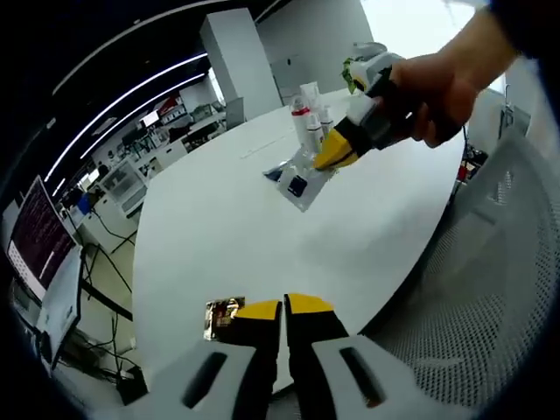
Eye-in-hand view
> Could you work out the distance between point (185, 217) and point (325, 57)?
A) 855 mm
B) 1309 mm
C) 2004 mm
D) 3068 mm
D
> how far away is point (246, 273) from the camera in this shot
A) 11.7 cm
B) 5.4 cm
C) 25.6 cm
C
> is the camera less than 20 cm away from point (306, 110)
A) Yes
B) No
B
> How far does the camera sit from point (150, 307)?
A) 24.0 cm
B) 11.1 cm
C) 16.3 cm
A
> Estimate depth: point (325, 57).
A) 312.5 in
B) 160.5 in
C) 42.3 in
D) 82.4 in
D
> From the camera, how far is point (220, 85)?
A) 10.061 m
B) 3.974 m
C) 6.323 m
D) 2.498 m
D
